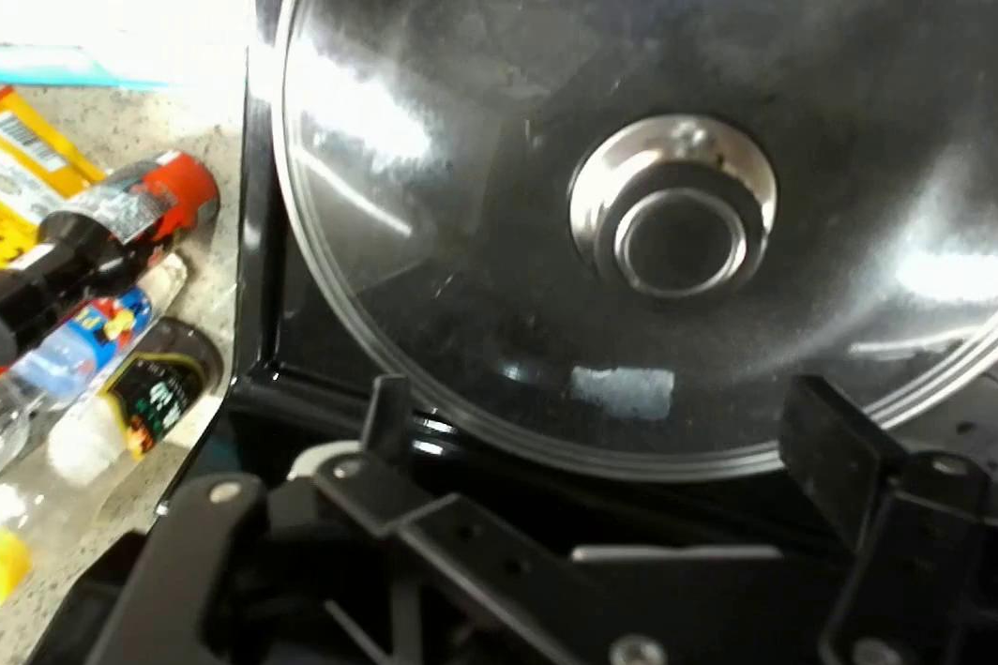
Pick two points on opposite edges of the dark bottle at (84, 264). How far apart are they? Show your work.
Actual size ≈ 4.3 cm
Edges: (49, 215), (106, 295)
Apparent size = √((106 - 49)² + (295 - 215)²) = 98 px
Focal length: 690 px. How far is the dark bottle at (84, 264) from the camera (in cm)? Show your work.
Depth = focal length × actual size / apparent size = 690 × 4.3 / 98 = 30.3 cm
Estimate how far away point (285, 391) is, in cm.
39.2
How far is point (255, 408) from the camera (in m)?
0.395
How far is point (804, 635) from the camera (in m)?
0.083
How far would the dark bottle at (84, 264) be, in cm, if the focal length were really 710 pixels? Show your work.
Depth = focal length × actual size / apparent size = 710 × 4.3 / 98 = 31.2 cm
